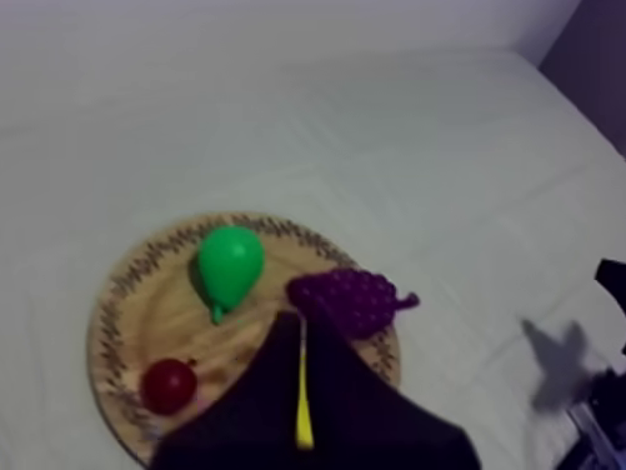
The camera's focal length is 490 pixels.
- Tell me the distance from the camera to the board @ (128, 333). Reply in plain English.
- 18.1 inches or so.
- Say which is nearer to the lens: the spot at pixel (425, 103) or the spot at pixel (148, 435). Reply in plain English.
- The spot at pixel (148, 435) is in front.
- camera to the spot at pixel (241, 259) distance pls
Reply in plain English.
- Looks like 19.3 inches.
